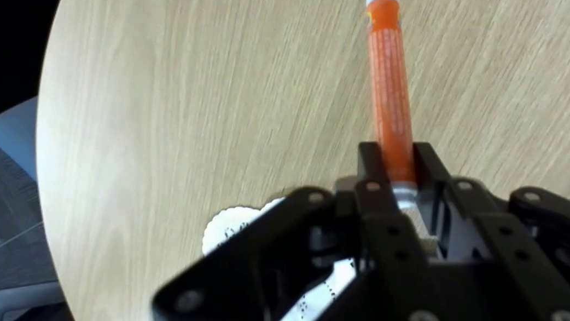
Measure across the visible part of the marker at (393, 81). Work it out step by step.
Actual size ≈ 1.5 cm
Edges: (370, 83), (406, 80)
Size in the image = √((406 − 370)² + (83 − 80)²) = 36 px
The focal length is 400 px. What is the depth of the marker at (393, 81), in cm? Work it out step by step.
Distance from the camera = focal length × actual size ÷ size in the image = 400 × 1.5 ÷ 36 = 16.7 cm
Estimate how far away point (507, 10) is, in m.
0.237
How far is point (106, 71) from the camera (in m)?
0.350
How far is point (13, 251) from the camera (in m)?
1.825
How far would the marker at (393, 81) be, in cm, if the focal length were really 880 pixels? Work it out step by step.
Distance from the camera = focal length × actual size ÷ size in the image = 880 × 1.5 ÷ 36 = 36.7 cm
